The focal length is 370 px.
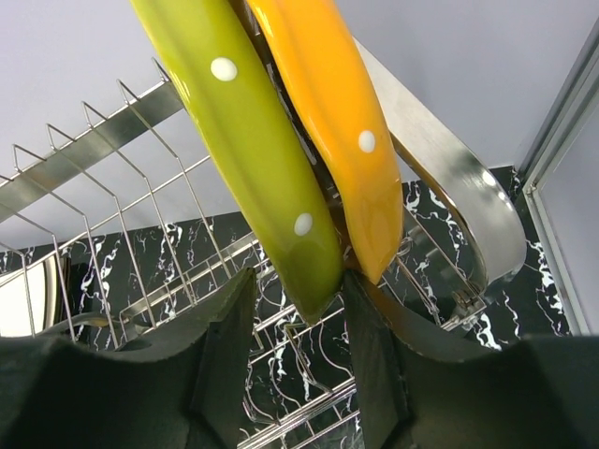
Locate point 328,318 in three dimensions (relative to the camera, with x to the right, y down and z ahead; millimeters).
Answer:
(38, 134, 544)

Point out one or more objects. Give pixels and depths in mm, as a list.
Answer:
- green dotted plate (254, 140): 105 mm
- orange dotted plate (328, 104): 106 mm

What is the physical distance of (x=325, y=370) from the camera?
1.692ft

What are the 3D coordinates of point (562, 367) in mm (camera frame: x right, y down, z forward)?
(23, 12, 32)

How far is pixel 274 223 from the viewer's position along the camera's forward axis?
116 mm

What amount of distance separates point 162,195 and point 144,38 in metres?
0.304

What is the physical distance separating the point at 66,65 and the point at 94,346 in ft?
1.548

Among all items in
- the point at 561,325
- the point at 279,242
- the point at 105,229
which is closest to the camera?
the point at 279,242

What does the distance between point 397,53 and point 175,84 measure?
0.331 metres

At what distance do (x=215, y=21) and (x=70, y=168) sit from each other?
0.855ft

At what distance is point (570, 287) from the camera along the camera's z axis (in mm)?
478

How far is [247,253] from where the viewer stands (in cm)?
62.0

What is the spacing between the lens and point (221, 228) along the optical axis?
0.655 m

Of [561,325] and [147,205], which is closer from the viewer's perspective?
[561,325]

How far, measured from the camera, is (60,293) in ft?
2.127

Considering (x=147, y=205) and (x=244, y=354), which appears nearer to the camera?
(x=244, y=354)

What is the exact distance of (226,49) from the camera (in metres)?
0.097

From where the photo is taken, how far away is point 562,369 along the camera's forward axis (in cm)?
3.2
